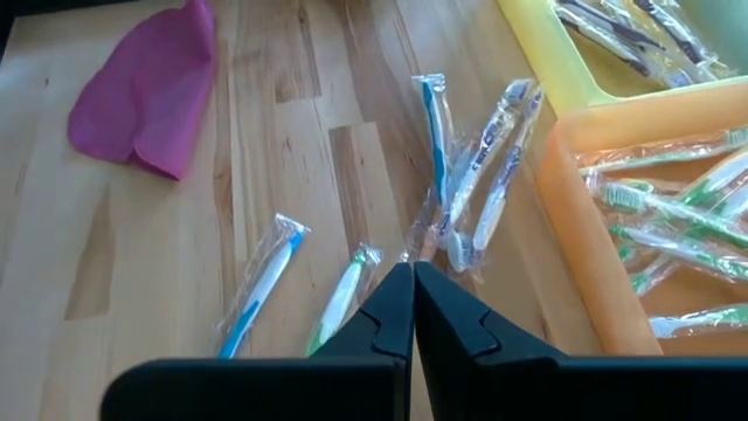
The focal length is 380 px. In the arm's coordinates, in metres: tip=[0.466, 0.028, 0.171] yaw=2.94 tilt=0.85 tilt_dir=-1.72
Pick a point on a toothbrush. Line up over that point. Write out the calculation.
Toothbrush: pixel (492, 212)
Spot straight below the gripper: (412, 354)
Gap right in the picture ≈ 0.065 m
Gap up in the picture ≈ 0.100 m
Picture right, in the arm's axes = (cos(yaw), sin(yaw)) = (cos(2.94), sin(2.94)) = (-0.980, 0.200)
Picture up, in the arm's axes = (-sin(yaw), cos(yaw)) = (-0.200, -0.980)
Move = gap right × picture right + gap up × picture up = 0.065 × (-0.980, 0.200) + 0.100 × (-0.200, -0.980) = (-0.084, -0.085) m
New position = tip + move = (0.466, 0.028) + (-0.084, -0.085) = (0.382, -0.057) m
Length of the move = √((-0.084)² + (-0.085)²) = 0.120 m
Lined up to begin with (within 0.02 m)? 0.120 ≥ 0.02, so no
